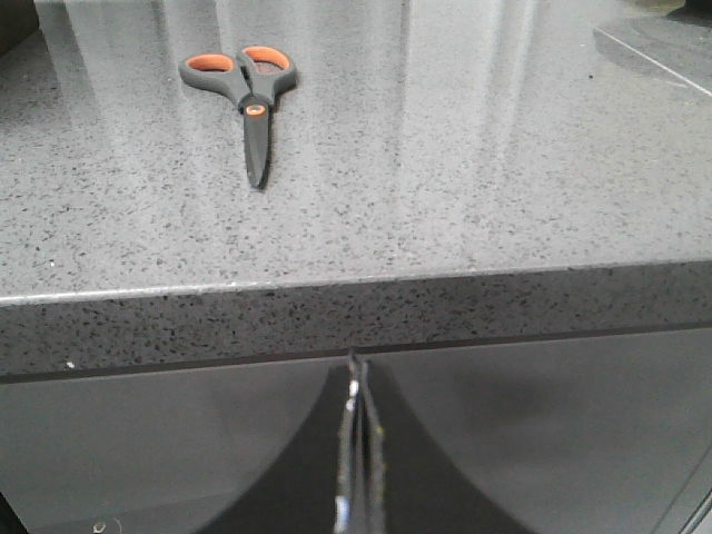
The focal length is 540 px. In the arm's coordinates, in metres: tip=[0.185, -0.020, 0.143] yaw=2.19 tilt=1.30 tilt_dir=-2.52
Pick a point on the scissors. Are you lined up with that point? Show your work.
Scissors: pixel (247, 94)
Going straight down, the gripper lands at: (369, 510)
Error right in the picture ≈ -0.068 m
Error up in the picture ≈ 0.267 m
Picture right, in the arm's axes = (cos(yaw), sin(yaw)) = (cos(2.19), sin(2.19)) = (-0.580, 0.814)
Picture up, in the arm's axes = (-sin(yaw), cos(yaw)) = (-0.814, -0.580)
Move = error right · picture right + error up · picture up = -0.068 · (-0.580, 0.814) + 0.267 · (-0.814, -0.580) = (-0.178, -0.210) m
Target = tip + move = (0.185, -0.020) + (-0.178, -0.210) = (0.007, -0.230) m
Distance to move = √((-0.178)² + (-0.210)²) = 0.275 m
Lined up (within 0.02 m)? 0.275 ≥ 0.02, so no
